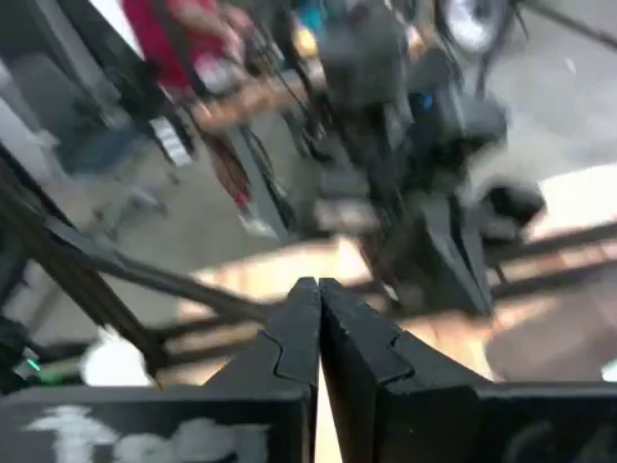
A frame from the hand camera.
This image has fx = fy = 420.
**Question:** Can you tell me which is farther away, the spot at (x=611, y=94) or the spot at (x=471, y=40)?
A) the spot at (x=611, y=94)
B) the spot at (x=471, y=40)
**Answer:** B

**Question:** If I'm looking through this camera, how far away is the spot at (x=568, y=365)?
A) 86.4 cm
B) 181.7 cm
C) 41.1 cm
D) 19.5 cm
**Answer:** C

**Question:** How far away does the spot at (x=397, y=368) sit from the point where this was shot?
A) 6.3 cm
B) 3.7 cm
**Answer:** A

**Question:** is the spot at (x=355, y=154) more distant from the lens than the spot at (x=525, y=95)
A) Yes
B) No
**Answer:** B

**Question:** Can you tell if the spot at (x=543, y=323) is more than 100 cm away from the camera?
A) No
B) Yes
**Answer:** A

**Question:** What is the true 3D distance from the spot at (x=397, y=368) to the spot at (x=611, y=94)?
A) 271.8 cm
B) 564.7 cm
C) 130.8 cm
**Answer:** A

